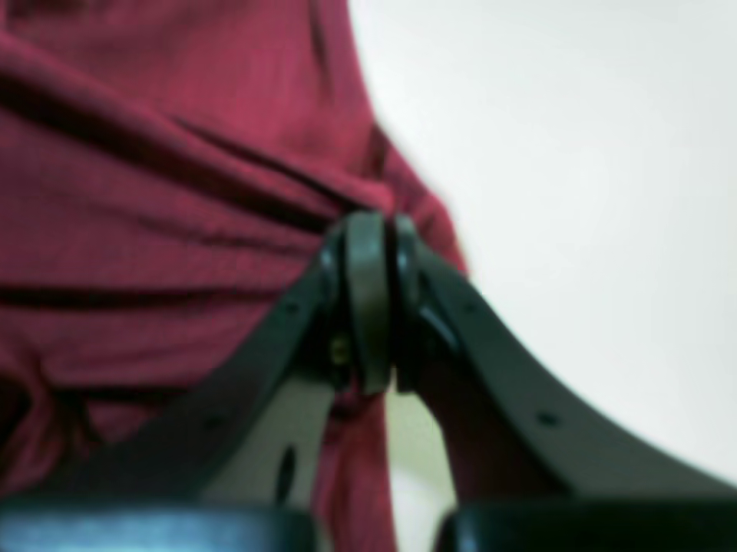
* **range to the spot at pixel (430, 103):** 0.168 m
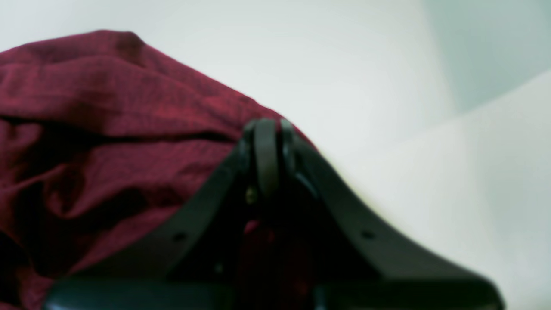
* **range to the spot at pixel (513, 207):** 0.114 m
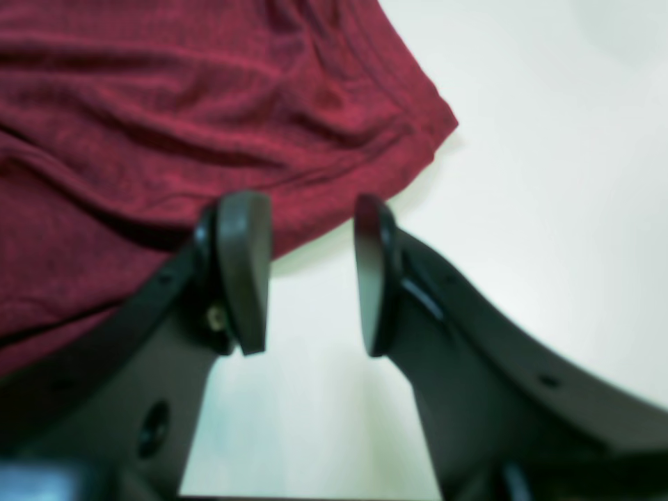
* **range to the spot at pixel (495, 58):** 0.209 m
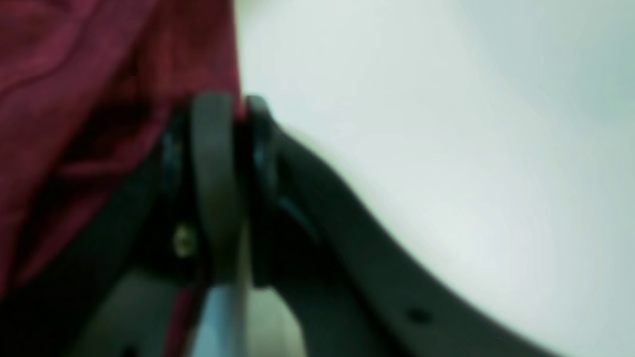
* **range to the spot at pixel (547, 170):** 0.134 m
